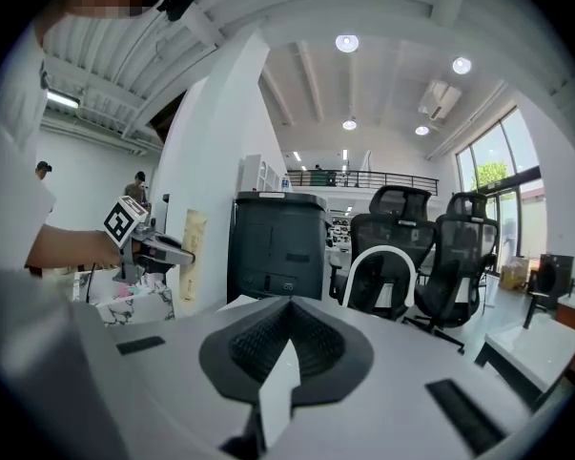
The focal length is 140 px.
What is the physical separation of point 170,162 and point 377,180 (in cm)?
673.0

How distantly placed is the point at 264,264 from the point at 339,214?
629.6cm

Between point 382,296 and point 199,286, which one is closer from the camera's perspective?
point 199,286

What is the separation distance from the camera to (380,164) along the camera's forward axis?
16.636ft

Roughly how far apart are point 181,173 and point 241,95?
56.8 cm

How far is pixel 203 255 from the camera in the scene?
1.976 feet

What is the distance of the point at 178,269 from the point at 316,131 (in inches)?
275.04

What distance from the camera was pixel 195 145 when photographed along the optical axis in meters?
0.532

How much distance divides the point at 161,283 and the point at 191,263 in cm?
59.5

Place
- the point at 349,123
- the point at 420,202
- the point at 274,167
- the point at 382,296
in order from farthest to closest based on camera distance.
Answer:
the point at 349,123 > the point at 274,167 > the point at 382,296 > the point at 420,202

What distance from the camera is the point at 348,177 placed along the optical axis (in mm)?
5937

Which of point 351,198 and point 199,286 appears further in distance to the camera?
point 351,198

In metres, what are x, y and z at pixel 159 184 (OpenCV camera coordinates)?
(-1.176, -0.409, 1.031)

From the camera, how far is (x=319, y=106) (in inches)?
181.55

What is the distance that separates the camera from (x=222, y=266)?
72.2cm

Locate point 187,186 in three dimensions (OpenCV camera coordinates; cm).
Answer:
(-44.0, -18.8, 54.3)

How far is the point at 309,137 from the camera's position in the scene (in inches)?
225.21

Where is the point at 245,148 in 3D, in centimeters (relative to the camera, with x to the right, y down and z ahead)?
(-65.6, -126.6, 200.5)

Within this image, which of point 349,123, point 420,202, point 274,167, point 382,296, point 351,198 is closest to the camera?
point 420,202

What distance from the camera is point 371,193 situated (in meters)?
5.577

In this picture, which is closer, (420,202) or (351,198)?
(420,202)

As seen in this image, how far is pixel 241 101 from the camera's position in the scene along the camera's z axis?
0.642m

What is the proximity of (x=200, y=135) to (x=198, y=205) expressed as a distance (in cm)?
32.5
